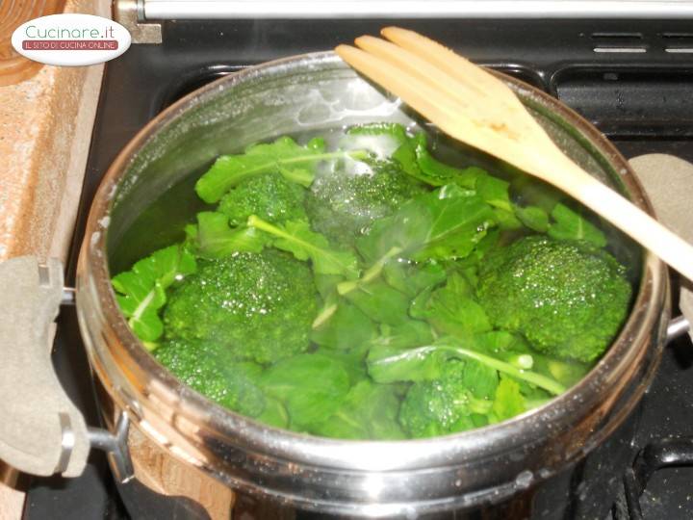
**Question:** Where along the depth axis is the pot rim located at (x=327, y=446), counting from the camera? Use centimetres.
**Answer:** 44.8 cm

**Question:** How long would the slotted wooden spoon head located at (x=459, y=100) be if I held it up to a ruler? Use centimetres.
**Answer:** 10.2 cm

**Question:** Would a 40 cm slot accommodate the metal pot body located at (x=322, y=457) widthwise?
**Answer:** yep

